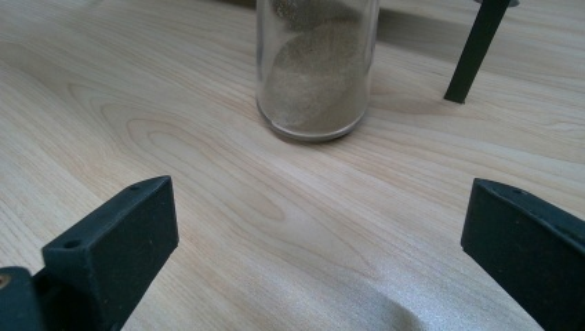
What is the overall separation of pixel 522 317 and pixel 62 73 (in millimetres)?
288

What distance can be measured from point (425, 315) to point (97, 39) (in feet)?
0.97

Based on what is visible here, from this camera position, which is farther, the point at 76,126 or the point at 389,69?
the point at 389,69

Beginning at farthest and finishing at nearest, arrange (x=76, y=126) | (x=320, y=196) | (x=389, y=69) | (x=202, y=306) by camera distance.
(x=389, y=69) > (x=76, y=126) > (x=320, y=196) > (x=202, y=306)

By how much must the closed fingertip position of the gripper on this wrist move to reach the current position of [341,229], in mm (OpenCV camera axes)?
(12, 20, 13)

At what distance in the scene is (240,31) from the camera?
0.861ft

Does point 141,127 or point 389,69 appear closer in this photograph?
point 141,127

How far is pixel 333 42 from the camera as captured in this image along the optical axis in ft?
0.42

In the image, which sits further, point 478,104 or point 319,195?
point 478,104

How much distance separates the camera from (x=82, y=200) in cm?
13.2

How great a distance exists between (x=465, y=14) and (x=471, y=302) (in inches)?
11.23

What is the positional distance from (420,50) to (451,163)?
12.4cm

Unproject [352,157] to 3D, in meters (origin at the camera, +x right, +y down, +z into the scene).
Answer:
(0.031, -0.004, 0.153)

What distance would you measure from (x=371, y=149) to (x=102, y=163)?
136 millimetres

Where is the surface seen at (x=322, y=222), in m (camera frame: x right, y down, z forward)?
(0.013, 0.024, 0.127)

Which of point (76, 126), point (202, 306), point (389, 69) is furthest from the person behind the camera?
point (389, 69)

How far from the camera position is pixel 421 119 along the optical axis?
0.576 ft

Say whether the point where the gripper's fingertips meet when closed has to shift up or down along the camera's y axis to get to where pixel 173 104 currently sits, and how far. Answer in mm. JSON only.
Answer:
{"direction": "up", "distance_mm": 44}

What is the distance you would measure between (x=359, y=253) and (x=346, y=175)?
4.0cm

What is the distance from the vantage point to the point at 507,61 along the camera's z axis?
223 mm

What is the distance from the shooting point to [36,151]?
0.15 meters

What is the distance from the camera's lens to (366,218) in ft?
0.42

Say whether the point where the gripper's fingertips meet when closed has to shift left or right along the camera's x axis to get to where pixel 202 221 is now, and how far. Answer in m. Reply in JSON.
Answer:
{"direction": "left", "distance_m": 0.047}

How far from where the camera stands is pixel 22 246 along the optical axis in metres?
0.12

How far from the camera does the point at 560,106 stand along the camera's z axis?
0.605 feet

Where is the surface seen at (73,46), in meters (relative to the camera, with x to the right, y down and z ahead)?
(-0.175, -0.096, 0.239)

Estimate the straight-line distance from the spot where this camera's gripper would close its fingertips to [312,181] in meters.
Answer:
0.03
